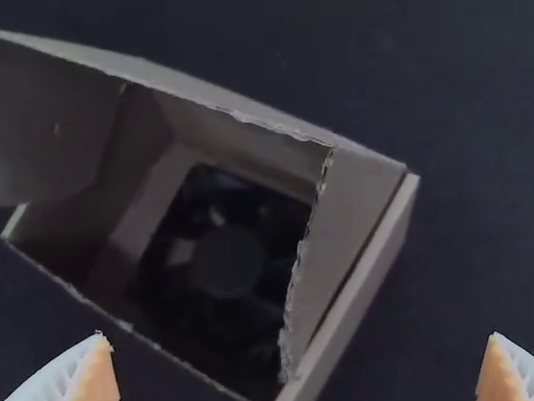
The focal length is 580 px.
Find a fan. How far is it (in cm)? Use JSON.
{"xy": [222, 252], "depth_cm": 34.1}
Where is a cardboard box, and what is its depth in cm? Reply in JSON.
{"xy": [92, 135], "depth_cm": 29.8}
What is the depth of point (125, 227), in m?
0.367
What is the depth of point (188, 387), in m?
0.326
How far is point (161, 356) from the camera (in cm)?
33.3
